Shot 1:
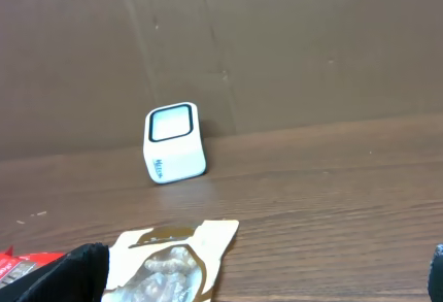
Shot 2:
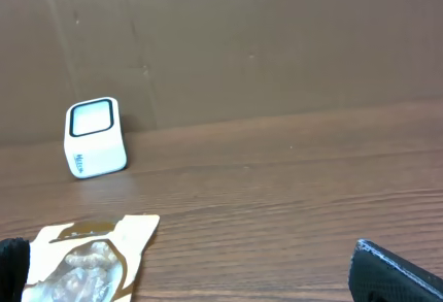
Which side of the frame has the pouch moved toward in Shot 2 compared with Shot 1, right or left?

left

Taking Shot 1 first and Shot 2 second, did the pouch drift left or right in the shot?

left

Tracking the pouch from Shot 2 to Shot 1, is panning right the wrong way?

no

